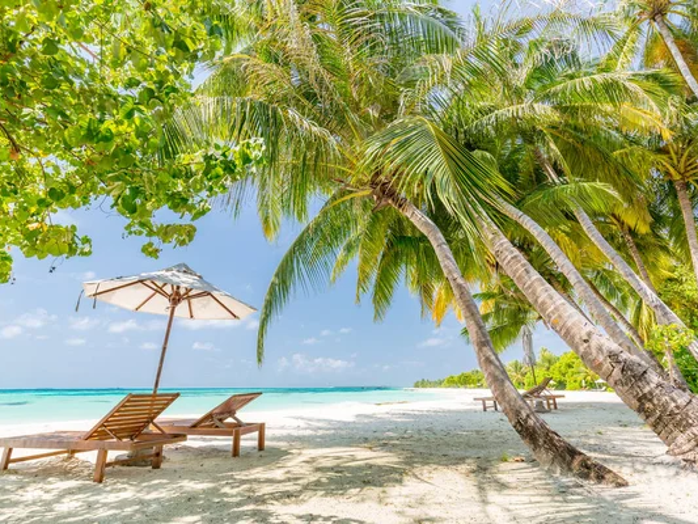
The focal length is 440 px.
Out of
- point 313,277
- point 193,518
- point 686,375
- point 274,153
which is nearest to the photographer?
point 193,518

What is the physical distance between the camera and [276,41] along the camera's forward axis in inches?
267

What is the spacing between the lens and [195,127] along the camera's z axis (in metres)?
5.16

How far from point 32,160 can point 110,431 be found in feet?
8.61

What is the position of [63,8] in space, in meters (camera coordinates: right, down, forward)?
(-0.87, -0.78, 1.37)

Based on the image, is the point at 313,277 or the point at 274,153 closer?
the point at 274,153

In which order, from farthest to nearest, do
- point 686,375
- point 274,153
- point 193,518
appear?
point 686,375
point 274,153
point 193,518

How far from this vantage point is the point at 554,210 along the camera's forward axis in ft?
28.0

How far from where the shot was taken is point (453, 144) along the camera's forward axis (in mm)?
4553

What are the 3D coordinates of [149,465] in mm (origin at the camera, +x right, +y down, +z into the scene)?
(-2173, 2223, 4869)

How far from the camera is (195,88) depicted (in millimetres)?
7284

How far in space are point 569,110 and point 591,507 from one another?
697 cm

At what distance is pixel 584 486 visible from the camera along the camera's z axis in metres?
3.80

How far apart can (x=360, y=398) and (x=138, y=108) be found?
106 ft

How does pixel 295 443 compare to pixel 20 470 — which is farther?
pixel 295 443

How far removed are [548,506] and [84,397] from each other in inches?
1747

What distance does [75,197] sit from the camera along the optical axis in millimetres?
2090

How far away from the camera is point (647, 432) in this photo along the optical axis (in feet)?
23.9

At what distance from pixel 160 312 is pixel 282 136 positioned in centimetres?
336

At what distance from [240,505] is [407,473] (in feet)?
5.92

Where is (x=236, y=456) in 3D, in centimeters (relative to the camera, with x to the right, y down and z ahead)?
(-136, 235, 538)

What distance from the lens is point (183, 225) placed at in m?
2.19
